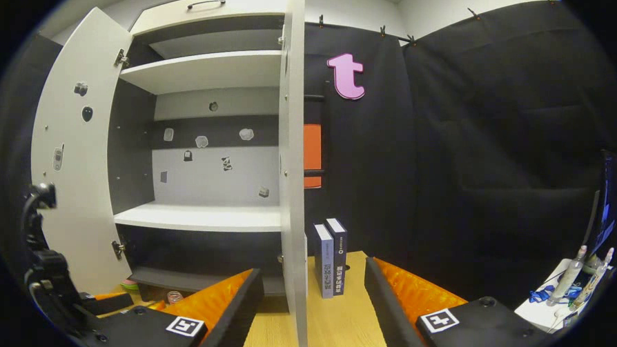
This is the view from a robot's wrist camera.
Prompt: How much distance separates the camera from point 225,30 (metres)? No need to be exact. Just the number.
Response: 0.47

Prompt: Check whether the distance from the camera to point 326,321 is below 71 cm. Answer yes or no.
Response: yes

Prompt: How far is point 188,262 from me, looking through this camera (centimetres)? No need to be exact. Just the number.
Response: 56

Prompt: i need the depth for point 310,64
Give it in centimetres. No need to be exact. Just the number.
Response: 89

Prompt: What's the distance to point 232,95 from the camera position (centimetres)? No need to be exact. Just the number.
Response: 67

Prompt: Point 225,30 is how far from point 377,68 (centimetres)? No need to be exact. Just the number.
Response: 75

